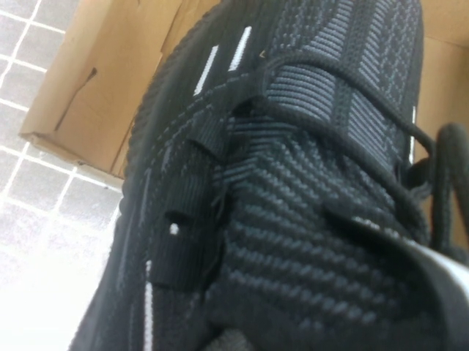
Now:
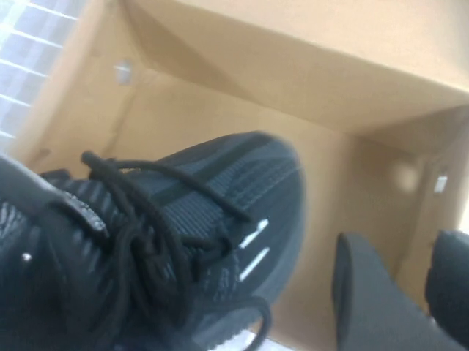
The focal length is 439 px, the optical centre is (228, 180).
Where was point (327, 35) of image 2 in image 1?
out of view
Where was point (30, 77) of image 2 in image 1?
out of view
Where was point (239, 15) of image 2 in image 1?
out of view
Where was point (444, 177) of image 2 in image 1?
out of view
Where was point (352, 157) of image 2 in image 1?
[459, 71]
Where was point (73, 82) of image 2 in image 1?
out of view
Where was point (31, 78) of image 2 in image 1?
out of view
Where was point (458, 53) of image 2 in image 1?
out of view
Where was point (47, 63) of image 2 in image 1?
out of view
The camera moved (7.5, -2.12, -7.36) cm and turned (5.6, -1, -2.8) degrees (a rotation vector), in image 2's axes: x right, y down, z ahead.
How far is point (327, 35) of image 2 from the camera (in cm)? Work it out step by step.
In image 1: out of view, so can't triangulate
Depth ~ 34.3 cm
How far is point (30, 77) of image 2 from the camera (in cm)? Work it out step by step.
In image 1: out of view, so can't triangulate
Depth ~ 50.2 cm
